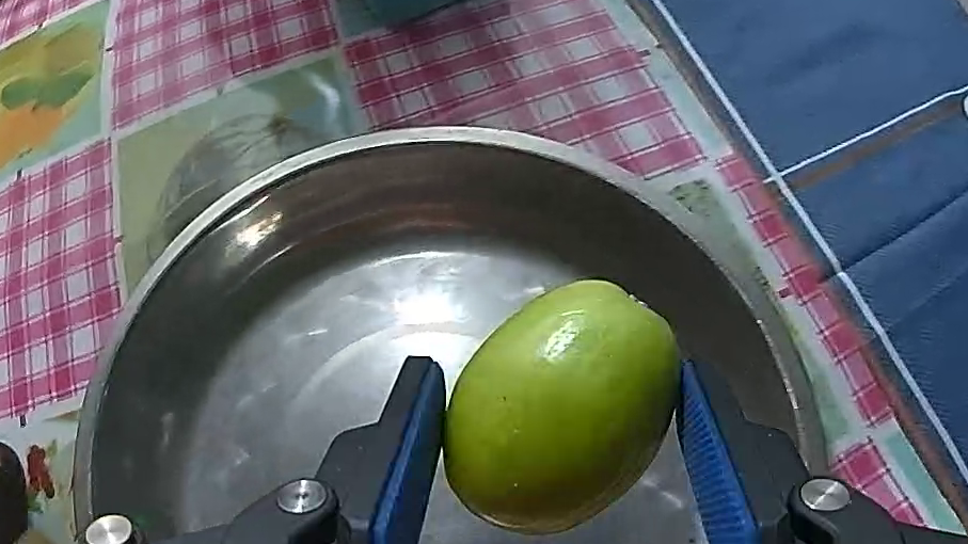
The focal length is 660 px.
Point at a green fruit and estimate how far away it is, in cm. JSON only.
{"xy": [559, 408], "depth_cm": 9.9}
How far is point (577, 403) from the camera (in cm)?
9.9
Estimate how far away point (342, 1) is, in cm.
30.5
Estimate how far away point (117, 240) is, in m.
0.235
